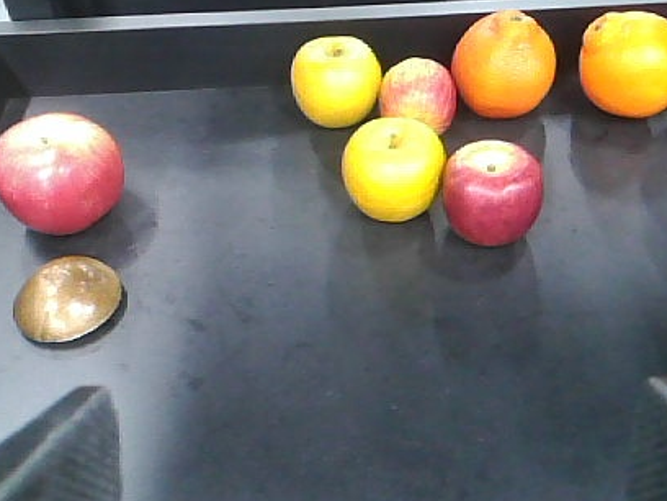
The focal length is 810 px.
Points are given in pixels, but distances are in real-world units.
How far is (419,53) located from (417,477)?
42.5 cm

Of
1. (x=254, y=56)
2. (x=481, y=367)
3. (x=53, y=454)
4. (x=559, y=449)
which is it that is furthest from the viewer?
(x=254, y=56)

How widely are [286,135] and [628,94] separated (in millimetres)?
300

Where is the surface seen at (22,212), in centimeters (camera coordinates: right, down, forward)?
(-22.5, -2.8, 60.7)

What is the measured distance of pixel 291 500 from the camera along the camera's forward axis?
1.593 ft

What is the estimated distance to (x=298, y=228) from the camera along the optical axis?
645mm

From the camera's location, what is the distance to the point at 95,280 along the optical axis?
58.4cm

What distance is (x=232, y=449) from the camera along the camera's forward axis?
510 mm

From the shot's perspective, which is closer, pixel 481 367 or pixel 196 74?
pixel 481 367

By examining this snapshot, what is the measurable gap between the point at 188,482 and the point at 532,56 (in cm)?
43.9

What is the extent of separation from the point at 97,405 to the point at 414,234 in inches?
20.99

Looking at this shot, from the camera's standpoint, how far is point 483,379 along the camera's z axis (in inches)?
21.20

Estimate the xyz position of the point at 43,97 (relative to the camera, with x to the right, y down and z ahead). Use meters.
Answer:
(-0.269, -0.143, 0.775)

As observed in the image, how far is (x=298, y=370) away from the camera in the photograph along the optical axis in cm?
54.9

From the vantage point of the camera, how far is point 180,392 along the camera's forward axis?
54.1 cm

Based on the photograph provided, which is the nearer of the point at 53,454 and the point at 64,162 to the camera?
the point at 53,454

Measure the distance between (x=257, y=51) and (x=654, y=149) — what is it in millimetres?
370

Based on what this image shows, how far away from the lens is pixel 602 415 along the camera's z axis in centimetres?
51.6

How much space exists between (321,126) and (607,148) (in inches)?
10.03

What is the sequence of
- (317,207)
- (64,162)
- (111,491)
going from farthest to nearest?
(317,207) → (64,162) → (111,491)

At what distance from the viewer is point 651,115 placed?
730 mm

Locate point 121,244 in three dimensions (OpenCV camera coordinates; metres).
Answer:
(-0.163, -0.005, 0.638)

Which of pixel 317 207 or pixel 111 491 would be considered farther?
pixel 317 207
